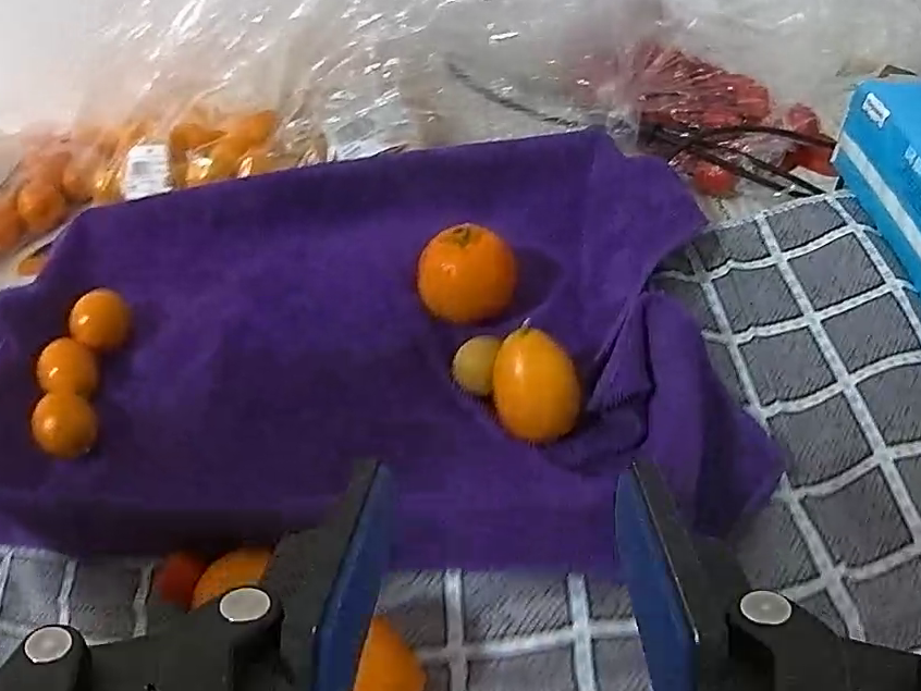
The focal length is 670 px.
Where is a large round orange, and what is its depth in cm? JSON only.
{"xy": [464, 263], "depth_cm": 28.0}
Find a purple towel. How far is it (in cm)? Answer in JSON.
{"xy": [287, 352], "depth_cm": 30.0}
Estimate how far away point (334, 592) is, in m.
0.080
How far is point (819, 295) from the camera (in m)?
0.280
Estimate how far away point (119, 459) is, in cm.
26.5
